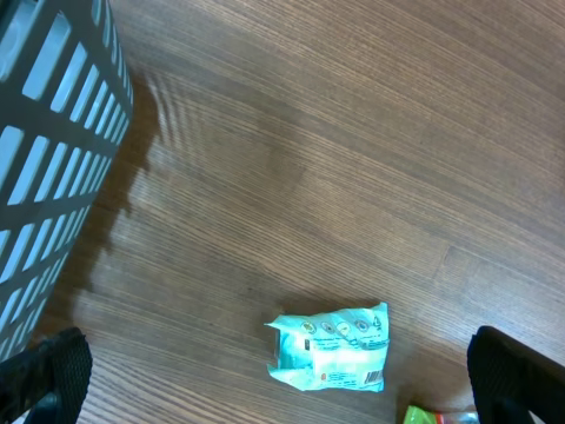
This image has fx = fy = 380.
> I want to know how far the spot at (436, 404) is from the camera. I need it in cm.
The spot at (436, 404) sits about 37.8 cm away.
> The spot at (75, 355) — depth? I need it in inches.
The spot at (75, 355) sits about 3.5 in away.
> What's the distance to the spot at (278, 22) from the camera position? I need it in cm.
I'd estimate 33.5 cm.
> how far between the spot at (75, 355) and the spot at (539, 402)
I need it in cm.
That's roughly 9.8 cm.
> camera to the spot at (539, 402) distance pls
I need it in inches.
Maybe 2.7 in.
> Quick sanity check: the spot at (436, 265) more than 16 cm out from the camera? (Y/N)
Y
